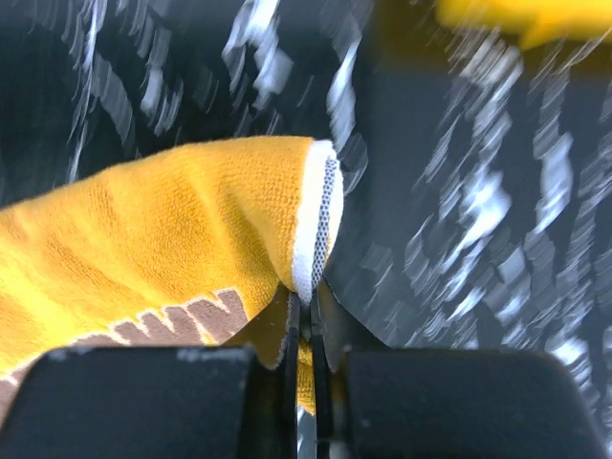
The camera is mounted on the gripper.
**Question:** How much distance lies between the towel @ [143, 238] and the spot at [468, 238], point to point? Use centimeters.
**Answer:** 18.7

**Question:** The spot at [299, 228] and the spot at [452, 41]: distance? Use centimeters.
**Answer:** 15.7

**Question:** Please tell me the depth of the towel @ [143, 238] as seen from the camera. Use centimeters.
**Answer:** 14.3

